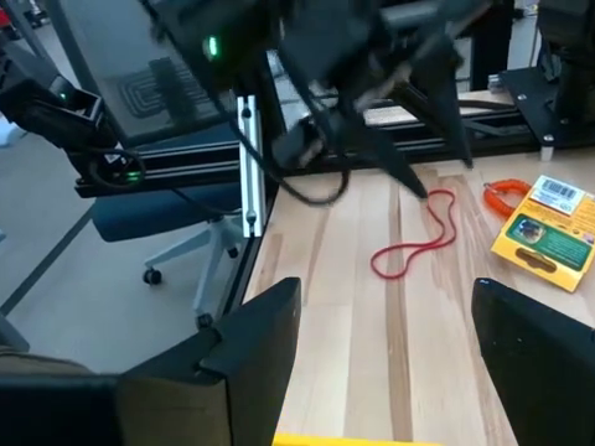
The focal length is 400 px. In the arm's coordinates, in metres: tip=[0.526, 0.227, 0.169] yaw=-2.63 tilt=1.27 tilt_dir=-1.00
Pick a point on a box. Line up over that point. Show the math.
Box: pixel (557, 229)
Going straight down, the gripper lands: below the image
Gap right in the image ≈ 0.139 m
Gap up in the image ≈ 0.190 m
Image right, in the arm's axes = (cos(yaw), sin(yaw)) = (cos(-2.63), sin(-2.63)) = (-0.872, -0.490)
Image up, in the arm's axes = (-sin(yaw), cos(yaw)) = (0.490, -0.872)
Move = gap right * image right + gap up * image up = 0.139 * (-0.872, -0.490) + 0.190 * (0.490, -0.872) = (-0.028, -0.234) m
Target = tip + move = (0.526, 0.227) + (-0.028, -0.234) = (0.498, -0.007) m
Distance to move = sqrt((-0.028)^2 + (-0.234)^2) = 0.236 m
Lined up to begin with (within 0.02 m)? 0.236 >= 0.02, so no
